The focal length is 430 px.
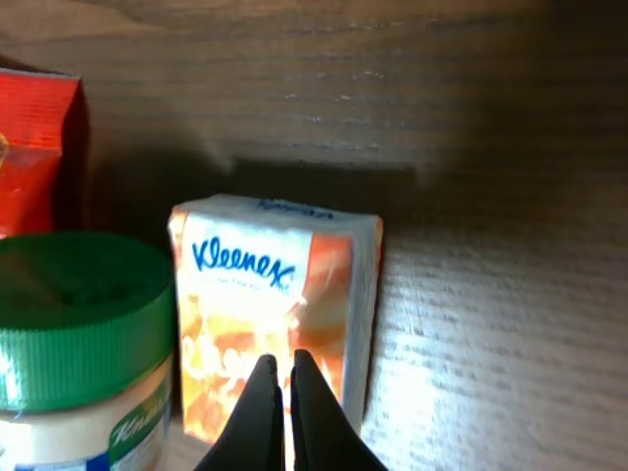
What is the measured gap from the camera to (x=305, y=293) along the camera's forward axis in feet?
0.33

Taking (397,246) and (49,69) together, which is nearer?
(397,246)

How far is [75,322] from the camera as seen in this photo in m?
0.10

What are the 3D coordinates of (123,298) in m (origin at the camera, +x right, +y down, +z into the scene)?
(-0.053, 0.018, 0.113)

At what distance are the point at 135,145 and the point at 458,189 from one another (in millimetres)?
103

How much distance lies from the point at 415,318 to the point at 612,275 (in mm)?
47

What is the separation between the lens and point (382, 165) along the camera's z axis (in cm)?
11.5

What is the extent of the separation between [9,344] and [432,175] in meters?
0.11

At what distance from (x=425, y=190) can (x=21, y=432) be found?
11.9cm

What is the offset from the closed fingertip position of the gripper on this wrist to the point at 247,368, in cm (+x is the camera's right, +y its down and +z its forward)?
(-0.8, -0.1, 1.3)

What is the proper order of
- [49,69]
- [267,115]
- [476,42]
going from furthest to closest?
[49,69] → [267,115] → [476,42]

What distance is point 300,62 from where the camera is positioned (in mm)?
114

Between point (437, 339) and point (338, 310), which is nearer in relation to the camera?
point (338, 310)

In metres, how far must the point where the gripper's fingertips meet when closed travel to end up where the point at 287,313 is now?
0.02

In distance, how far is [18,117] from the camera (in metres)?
0.14

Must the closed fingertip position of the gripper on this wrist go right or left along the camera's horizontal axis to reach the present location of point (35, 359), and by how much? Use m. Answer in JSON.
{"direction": "left", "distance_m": 0.058}

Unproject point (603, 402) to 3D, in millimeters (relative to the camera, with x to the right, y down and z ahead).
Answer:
(72, 42, 113)

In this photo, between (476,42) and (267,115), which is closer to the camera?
(476,42)

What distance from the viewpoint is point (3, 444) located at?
0.10 m

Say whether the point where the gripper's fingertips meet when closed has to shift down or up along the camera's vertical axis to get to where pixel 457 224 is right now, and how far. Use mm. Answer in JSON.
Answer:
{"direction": "up", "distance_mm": 37}

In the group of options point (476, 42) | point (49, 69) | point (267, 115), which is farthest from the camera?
point (49, 69)

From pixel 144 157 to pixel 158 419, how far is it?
0.280 ft

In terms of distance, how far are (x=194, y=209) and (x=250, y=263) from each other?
0.02 metres

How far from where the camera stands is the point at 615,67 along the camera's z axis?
0.308 feet

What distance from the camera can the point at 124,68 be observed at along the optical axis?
13.2cm

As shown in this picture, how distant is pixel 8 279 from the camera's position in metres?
0.11

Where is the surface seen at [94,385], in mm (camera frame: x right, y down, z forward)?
(-56, 39, 104)
